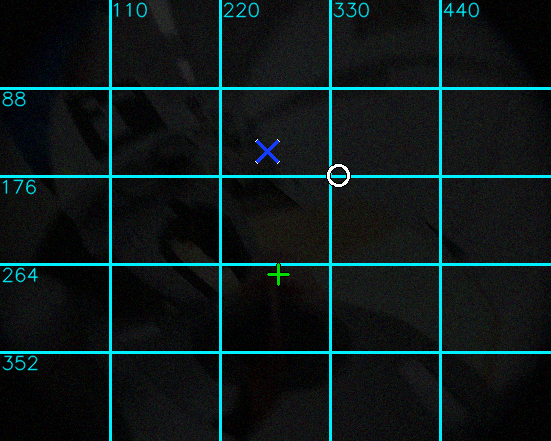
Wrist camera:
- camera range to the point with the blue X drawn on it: 2481 mm
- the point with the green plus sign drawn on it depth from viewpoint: 113 mm
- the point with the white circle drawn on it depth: 1032 mm
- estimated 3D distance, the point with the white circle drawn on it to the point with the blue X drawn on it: 1943 mm
